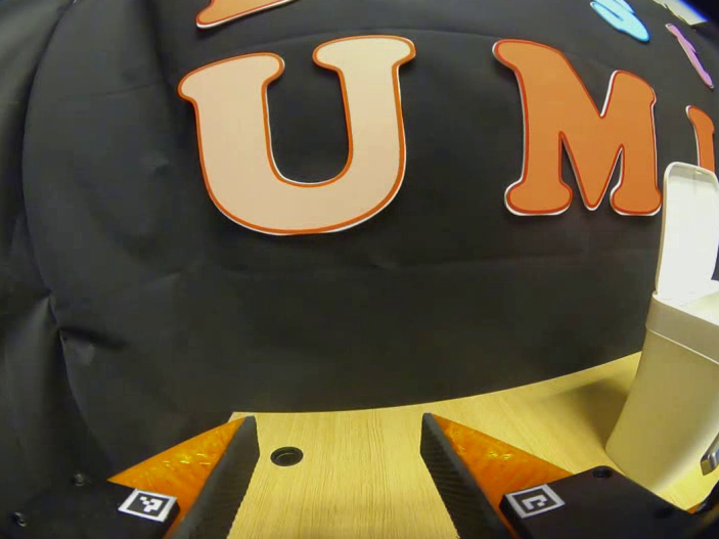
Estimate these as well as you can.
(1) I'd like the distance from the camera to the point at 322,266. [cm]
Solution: ~45.4 cm
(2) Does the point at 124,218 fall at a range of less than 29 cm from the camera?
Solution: No
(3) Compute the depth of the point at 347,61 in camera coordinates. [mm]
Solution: ~353 mm
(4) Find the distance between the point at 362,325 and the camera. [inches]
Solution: ~19.2 in
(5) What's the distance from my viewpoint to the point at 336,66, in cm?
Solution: ~35.6 cm
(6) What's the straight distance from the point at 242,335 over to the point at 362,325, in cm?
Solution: ~19.3 cm
